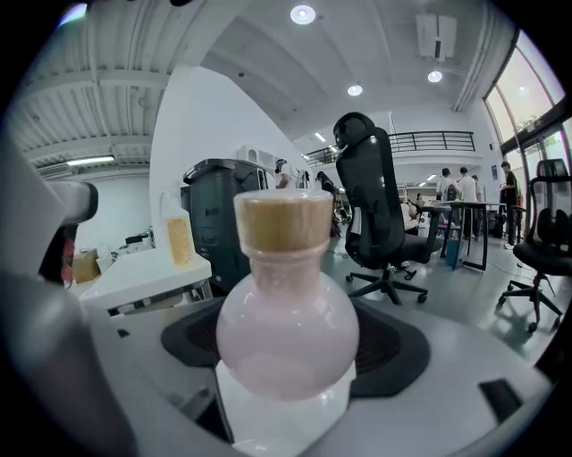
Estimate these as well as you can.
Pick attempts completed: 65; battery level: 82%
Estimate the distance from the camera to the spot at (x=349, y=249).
approx. 81.9 centimetres
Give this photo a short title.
Round-bodied bottle in a bright workshop
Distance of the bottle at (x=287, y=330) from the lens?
approx. 5.0 centimetres
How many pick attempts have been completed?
65 pick attempts
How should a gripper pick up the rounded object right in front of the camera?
Grip it gently but firmly around the narrow neck and keep it upright.
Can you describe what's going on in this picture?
A wide fisheye view shows a round pinkish container with a tan band around its top, close to the camera. Behind it is a bright, high-ceilinged workspace with black office chairs, a dark bin and a white table. A few people are standing in the background near a dark table and large windows.
